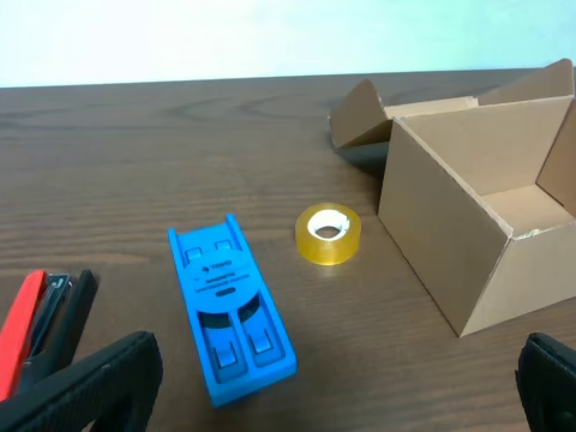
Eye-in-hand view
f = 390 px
Q: Can you confirm whether the blue magnetic whiteboard duster is narrower than 0.025m?
1. Yes
2. No
A: 2
Q: Does the yellow tape roll span more than 0.034m in width?
1. Yes
2. No
A: 1
Q: What should the robot do to move the yellow tape roll at pixel x=324, y=251 to where the blue magnetic whiteboard duster at pixel x=246, y=355 is? Give the distances along the camera's left/right, up/down and forward/back.
1. left: 0.04m, up: 0.05m, back: 0.08m
2. right: 0.04m, down: 0.05m, back: 0.08m
3. right: 0.04m, up: 0.05m, back: 0.08m
4. left: 0.04m, down: 0.05m, back: 0.08m
A: 4
